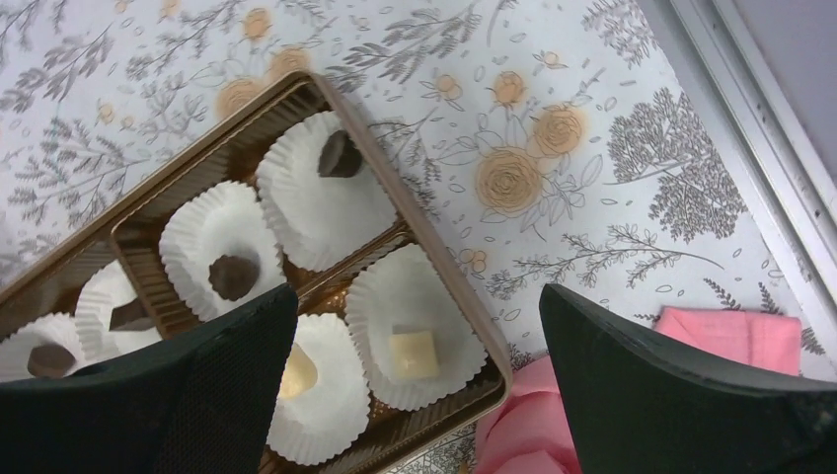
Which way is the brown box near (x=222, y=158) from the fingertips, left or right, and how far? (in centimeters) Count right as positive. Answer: -11.7
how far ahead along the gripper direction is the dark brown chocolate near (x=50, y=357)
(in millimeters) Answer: 44
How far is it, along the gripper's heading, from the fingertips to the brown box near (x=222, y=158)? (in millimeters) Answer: 116
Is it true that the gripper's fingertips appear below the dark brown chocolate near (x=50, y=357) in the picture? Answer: no
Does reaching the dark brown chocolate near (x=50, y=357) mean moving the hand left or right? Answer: left
